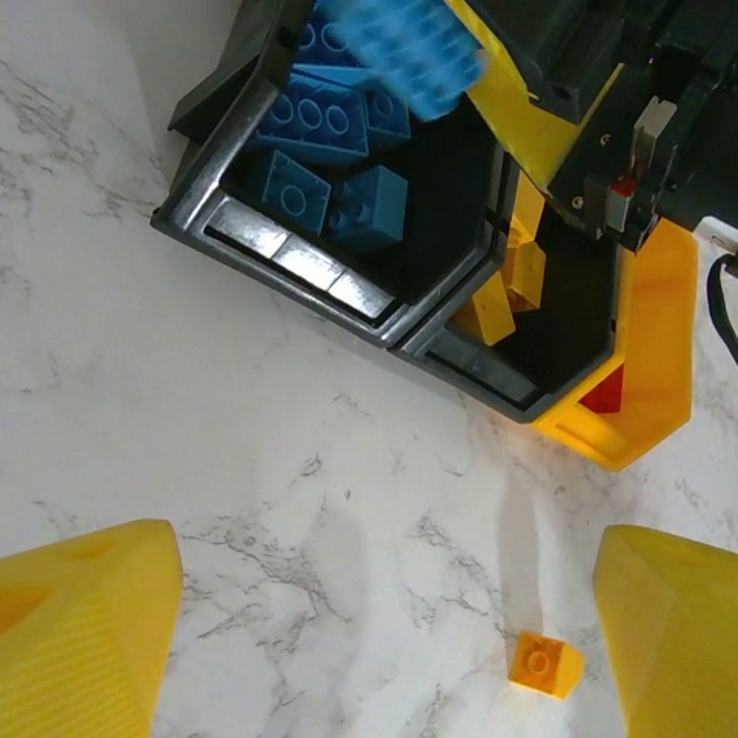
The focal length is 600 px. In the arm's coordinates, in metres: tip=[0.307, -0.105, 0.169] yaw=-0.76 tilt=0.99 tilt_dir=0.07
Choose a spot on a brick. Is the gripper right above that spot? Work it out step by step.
Brick: at (408, 54)
Going straight down, the gripper lands at: (58, 495)
Error right in the image ≈ 0.063 m
Error up in the image ≈ 0.148 m
Image right, in the arm's axes = (cos(yaw), sin(yaw)) = (cos(-0.76), sin(-0.76)) = (0.725, -0.689)
Image up, in the arm's axes = (-sin(yaw), cos(yaw)) = (0.689, 0.725)
Move = error right · image right + error up · image up = 0.063 · (0.725, -0.689) + 0.148 · (0.689, 0.725) = (0.148, 0.064) m
New position = tip + move = (0.307, -0.105) + (0.148, 0.064) = (0.455, -0.041) m
Length of the move = √(0.148² + 0.064²) = 0.161 m
Lined up (within 0.02 m)? 0.161 ≥ 0.02, so no
